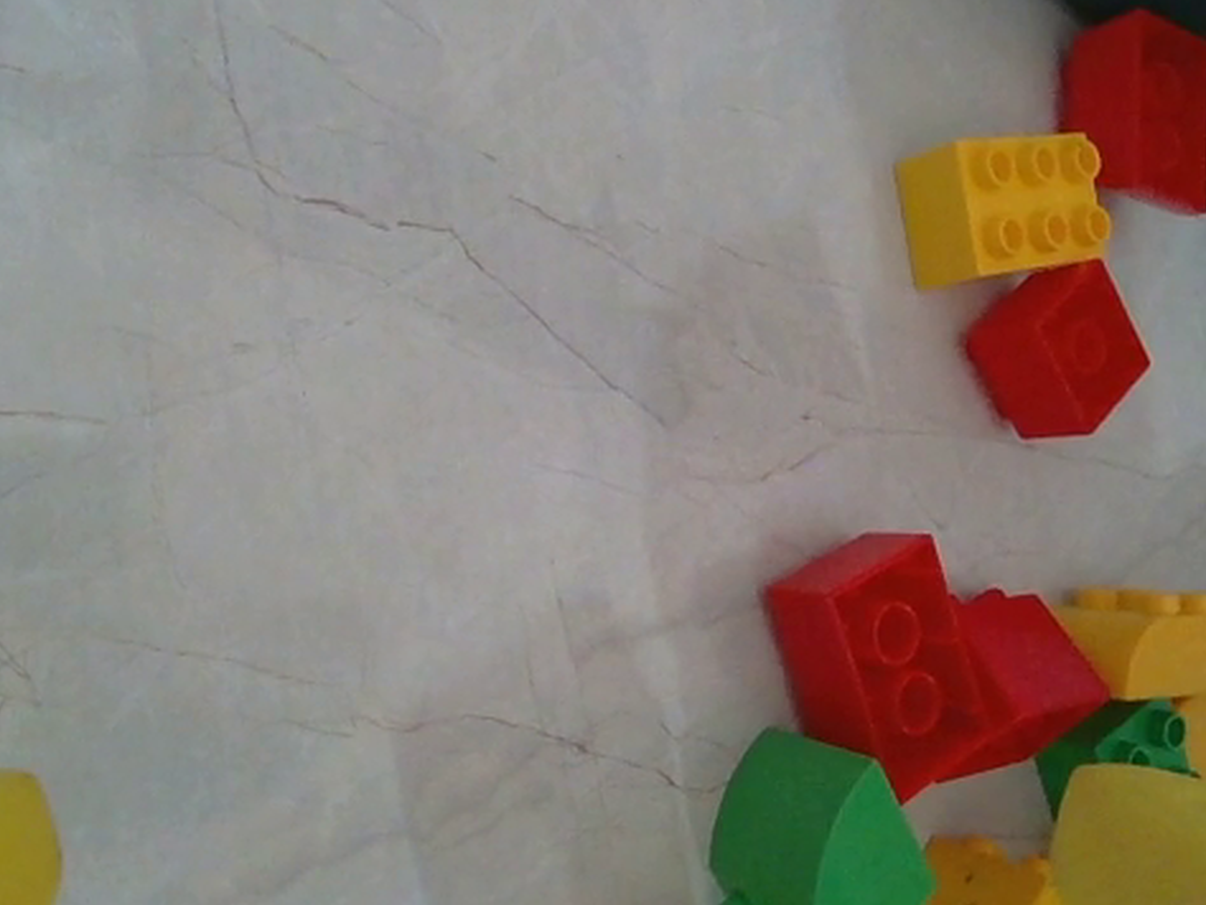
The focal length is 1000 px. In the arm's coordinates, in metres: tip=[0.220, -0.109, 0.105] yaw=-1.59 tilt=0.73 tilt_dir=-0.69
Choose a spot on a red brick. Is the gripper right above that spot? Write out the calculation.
Red brick: at (884, 641)
Spot straight below the gripper: (293, 697)
Gap right in the image ≈ 0.119 m
Gap up in the image ≈ 0.005 m
Image right, in the arm's axes = (cos(yaw), sin(yaw)) = (cos(-1.59), sin(-1.59)) = (-0.019, -1.000)
Image up, in the arm's axes = (-sin(yaw), cos(yaw)) = (1.000, -0.019)
Move = gap right * image right + gap up * image up = 0.119 * (-0.019, -1.000) + 0.005 * (1.000, -0.019) = (0.003, -0.119) m
New position = tip + move = (0.220, -0.109) + (0.003, -0.119) = (0.223, -0.228) m
Distance to move = sqrt(0.003^2 + (-0.119)^2) = 0.119 m
Lined up (within 0.02 m)? 0.119 >= 0.02, so no
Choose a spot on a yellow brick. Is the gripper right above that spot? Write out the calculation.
Yellow brick: at (1001, 207)
Spot straight below the gripper: (293, 697)
Gap right in the image ≈ 0.156 m
Gap up in the image ≈ 0.104 m
Image right, in the arm's axes = (cos(yaw), sin(yaw)) = (cos(-1.59), sin(-1.59)) = (-0.019, -1.000)
Image up, in the arm's axes = (-sin(yaw), cos(yaw)) = (1.000, -0.019)
Move = gap right * image right + gap up * image up = 0.156 * (-0.019, -1.000) + 0.104 * (1.000, -0.019) = (0.101, -0.158) m
New position = tip + move = (0.220, -0.109) + (0.101, -0.158) = (0.321, -0.267) m
Distance to move = sqrt(0.101^2 + (-0.158)^2) = 0.188 m
Lined up (within 0.02 m)? 0.188 >= 0.02, so no
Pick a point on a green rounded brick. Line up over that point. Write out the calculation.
Green rounded brick: at (828, 845)
Spot straight below the gripper: (293, 697)
Gap right in the image ≈ 0.091 m
Gap up in the image ≈ -0.029 m
Image right, in the arm's axes = (cos(yaw), sin(yaw)) = (cos(-1.59), sin(-1.59)) = (-0.019, -1.000)
Image up, in the arm's axes = (-sin(yaw), cos(yaw)) = (1.000, -0.019)
Move = gap right * image right + gap up * image up = 0.091 * (-0.019, -1.000) + (-0.029) * (1.000, -0.019) = (-0.031, -0.090) m
New position = tip + move = (0.220, -0.109) + (-0.031, -0.090) = (0.189, -0.199) m
Distance to move = sqrt((-0.031)^2 + (-0.090)^2) = 0.095 m
Already lined up (within 0.02 m)? 0.095 >= 0.02, so no
